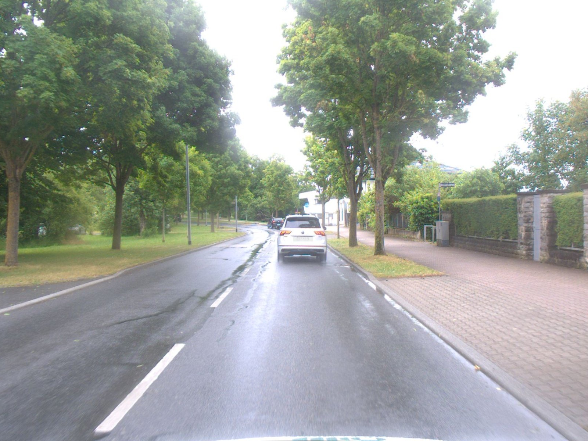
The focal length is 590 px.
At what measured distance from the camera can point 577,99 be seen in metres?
30.7

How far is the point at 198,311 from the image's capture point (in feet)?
32.1

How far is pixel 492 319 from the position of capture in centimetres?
854

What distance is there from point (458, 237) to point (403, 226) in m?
14.4

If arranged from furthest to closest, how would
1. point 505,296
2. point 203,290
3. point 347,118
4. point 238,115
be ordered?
point 238,115, point 347,118, point 203,290, point 505,296

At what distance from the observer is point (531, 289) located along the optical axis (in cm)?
1133

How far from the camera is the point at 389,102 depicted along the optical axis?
2139 centimetres

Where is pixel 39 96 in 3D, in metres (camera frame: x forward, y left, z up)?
(13.90, 5.91, 2.75)

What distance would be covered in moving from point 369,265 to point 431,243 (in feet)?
40.7

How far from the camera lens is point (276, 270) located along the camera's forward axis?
1715cm

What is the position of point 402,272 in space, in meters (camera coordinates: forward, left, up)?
(15.39, -2.84, -1.29)

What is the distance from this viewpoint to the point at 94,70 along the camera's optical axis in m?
17.4

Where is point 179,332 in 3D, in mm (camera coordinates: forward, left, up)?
(7968, 1533, -1424)

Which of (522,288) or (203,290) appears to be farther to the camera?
(203,290)

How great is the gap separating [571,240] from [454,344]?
35.7 ft

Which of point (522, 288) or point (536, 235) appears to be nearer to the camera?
point (522, 288)

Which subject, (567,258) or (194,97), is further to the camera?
(194,97)

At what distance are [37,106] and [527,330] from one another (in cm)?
1282

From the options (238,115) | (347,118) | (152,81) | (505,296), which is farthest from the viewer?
(238,115)

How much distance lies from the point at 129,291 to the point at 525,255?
504 inches

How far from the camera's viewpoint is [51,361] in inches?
250

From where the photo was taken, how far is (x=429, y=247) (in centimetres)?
2619

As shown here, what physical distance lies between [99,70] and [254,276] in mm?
6594
